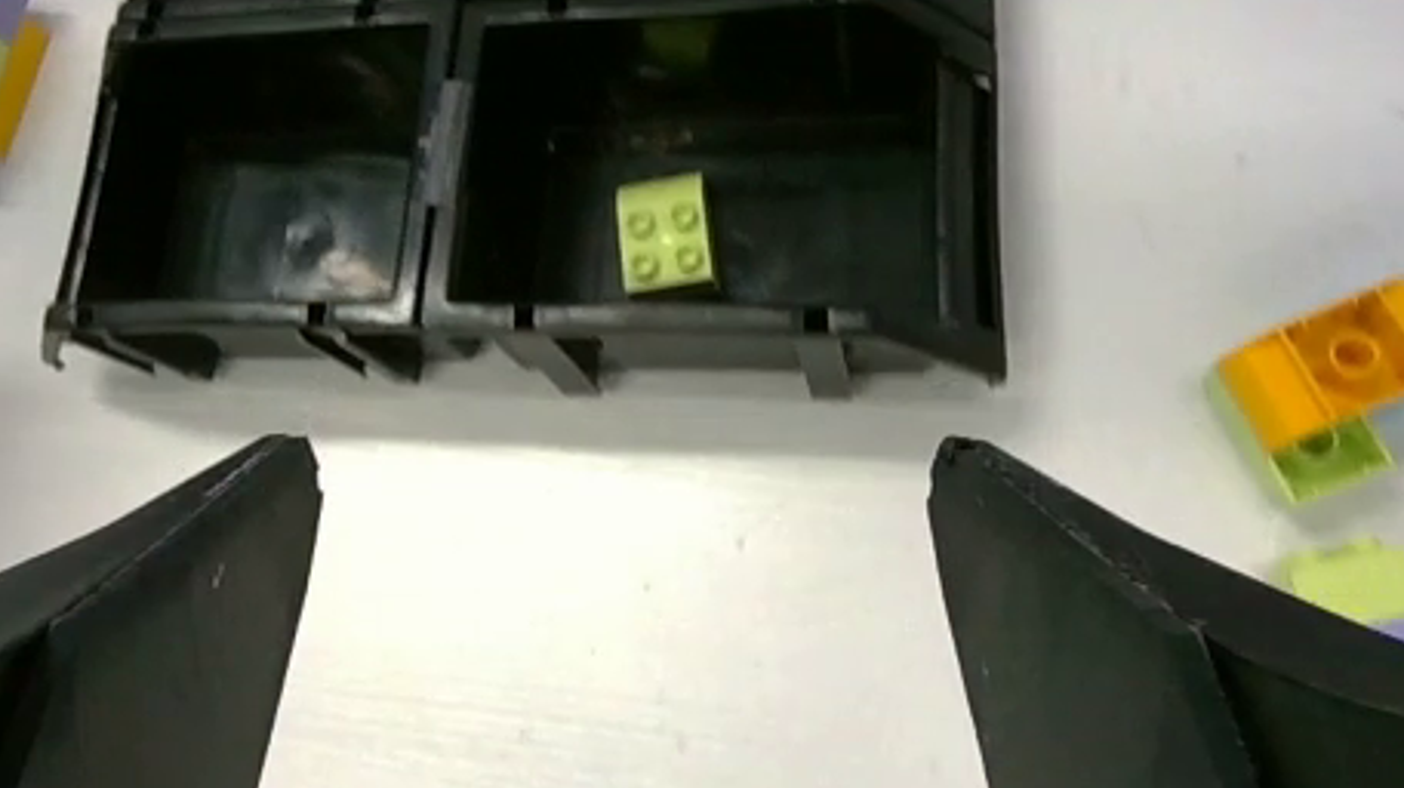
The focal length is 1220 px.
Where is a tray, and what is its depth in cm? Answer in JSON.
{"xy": [968, 23], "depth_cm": 41.3}
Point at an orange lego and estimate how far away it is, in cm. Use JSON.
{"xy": [1343, 355], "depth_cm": 35.8}
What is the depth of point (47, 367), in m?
0.503
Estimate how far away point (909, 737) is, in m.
0.381
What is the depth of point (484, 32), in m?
0.413
